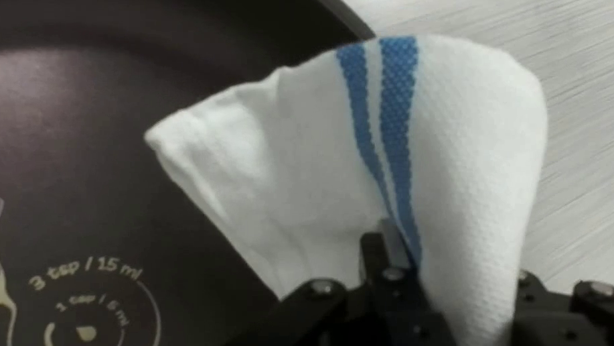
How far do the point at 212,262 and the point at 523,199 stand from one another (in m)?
0.140

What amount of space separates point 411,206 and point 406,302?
36mm

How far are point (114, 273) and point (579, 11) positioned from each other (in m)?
0.313

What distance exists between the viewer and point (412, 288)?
12.0 centimetres

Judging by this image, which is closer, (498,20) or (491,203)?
(491,203)

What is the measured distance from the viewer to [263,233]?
0.190 meters

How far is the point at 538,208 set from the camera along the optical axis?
0.965 ft

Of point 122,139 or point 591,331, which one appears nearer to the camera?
point 591,331

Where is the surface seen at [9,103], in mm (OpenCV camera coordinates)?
(-114, -26, 198)

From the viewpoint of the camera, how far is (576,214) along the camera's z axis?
0.997 ft

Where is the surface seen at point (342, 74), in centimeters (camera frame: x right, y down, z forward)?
(1.1, -3.1, 15.7)

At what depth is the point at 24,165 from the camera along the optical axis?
0.657ft

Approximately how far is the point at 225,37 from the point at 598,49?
0.249m

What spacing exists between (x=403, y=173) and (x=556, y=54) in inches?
8.50

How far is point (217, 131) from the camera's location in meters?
0.178

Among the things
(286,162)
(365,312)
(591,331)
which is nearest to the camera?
(591,331)

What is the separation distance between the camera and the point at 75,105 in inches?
8.10

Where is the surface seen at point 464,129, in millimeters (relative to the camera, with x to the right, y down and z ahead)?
(43, -12, 133)

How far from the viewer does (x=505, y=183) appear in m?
0.129

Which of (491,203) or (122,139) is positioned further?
(122,139)

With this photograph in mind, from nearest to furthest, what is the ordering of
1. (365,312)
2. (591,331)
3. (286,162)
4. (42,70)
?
1. (591,331)
2. (365,312)
3. (286,162)
4. (42,70)

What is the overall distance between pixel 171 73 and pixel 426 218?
0.436ft

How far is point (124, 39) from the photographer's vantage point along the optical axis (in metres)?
0.208
